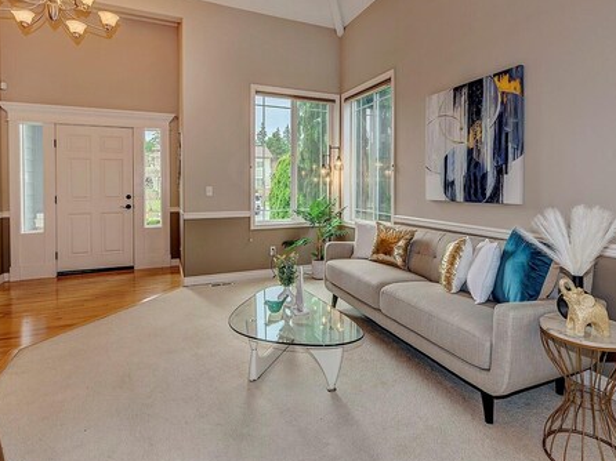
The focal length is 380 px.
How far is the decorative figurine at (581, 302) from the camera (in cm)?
176.5
